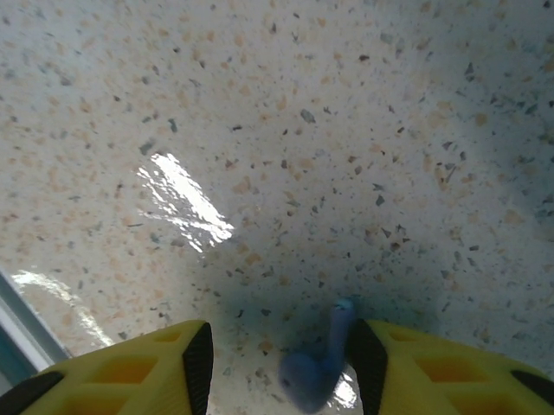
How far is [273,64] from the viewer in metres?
0.090

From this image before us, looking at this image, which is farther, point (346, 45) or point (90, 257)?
point (90, 257)

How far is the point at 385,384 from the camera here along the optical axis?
0.227 feet

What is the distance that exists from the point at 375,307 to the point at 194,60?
0.277 ft

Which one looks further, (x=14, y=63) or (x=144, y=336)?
(x=14, y=63)

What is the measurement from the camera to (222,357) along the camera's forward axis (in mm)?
104

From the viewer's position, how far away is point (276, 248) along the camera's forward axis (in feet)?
0.316

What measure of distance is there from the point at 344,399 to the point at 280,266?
44 millimetres

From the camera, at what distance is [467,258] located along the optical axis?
88 millimetres

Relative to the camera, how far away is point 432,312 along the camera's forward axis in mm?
91

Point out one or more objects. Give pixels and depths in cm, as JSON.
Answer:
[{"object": "loose lavender earbud", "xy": [316, 372], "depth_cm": 9.6}]

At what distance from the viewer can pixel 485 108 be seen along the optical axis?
8.3 cm

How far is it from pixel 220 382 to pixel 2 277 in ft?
0.269

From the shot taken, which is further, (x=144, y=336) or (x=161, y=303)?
(x=161, y=303)

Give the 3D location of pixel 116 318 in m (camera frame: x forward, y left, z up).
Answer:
(0.108, 0.052, -0.035)

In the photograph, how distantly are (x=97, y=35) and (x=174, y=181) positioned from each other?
47mm

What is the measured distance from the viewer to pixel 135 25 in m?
0.094

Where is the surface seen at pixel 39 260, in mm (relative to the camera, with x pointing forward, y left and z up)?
(110, 78, -16)
